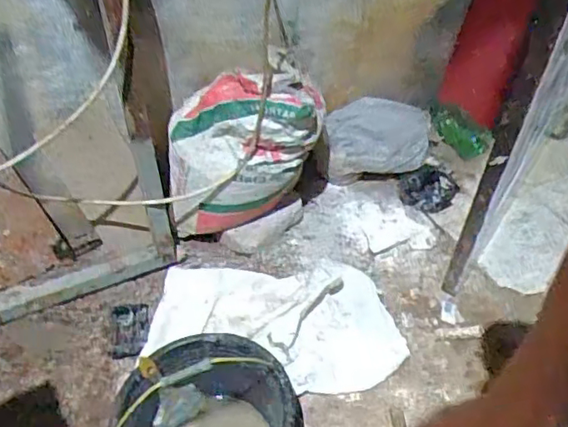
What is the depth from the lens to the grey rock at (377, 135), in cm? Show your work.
Edge pixels: (325, 126), (430, 126)
Actual size across the line of sight ≈ 27.3 cm
Size in pixels = 430 − 325 = 105 px
Focal length ≈ 590 px
Distance = focal length × actual size / size in pixels = 590 × 27.3 / 105 = 153.4 cm
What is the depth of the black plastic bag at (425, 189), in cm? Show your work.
Edge pixels: (398, 189), (459, 189)
Actual size across the line of sight ≈ 16.1 cm
Size in pixels = 459 − 398 = 61 px
Distance = focal length × actual size / size in pixels = 590 × 16.1 / 61 = 155.7 cm
